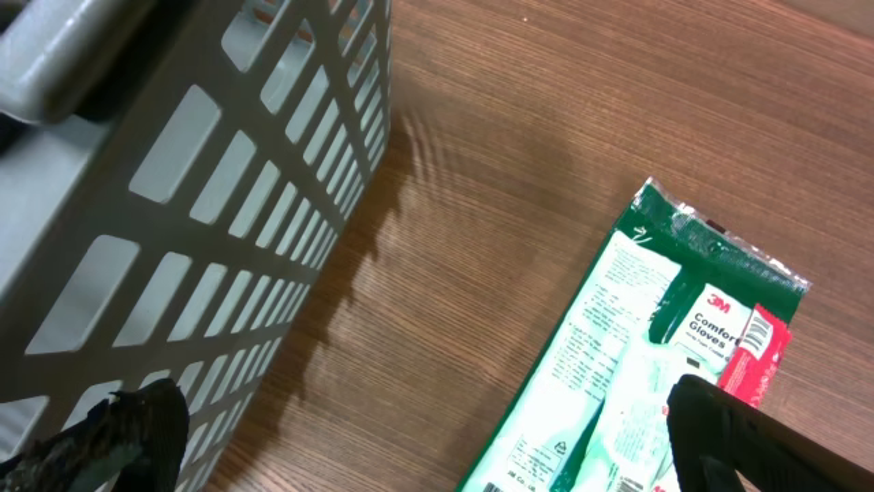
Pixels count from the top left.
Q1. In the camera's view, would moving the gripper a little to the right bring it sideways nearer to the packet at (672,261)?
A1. Yes

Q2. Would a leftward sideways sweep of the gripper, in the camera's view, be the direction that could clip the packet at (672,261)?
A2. No

